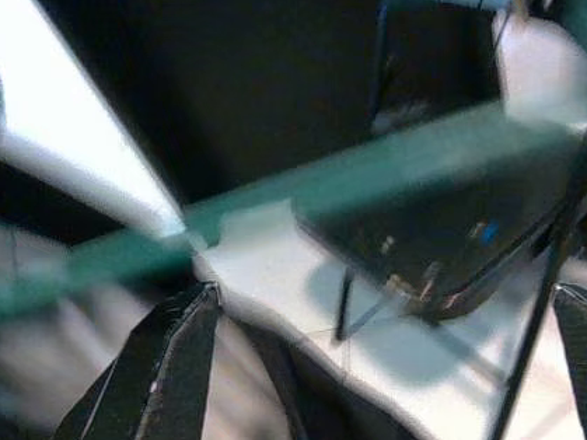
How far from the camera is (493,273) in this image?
2.233ft

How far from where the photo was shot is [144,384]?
3.20 inches

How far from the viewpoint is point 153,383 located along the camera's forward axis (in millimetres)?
81

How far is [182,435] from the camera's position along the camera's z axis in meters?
0.087

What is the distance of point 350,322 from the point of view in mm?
1039

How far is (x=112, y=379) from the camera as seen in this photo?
0.274ft

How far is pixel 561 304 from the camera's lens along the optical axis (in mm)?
108
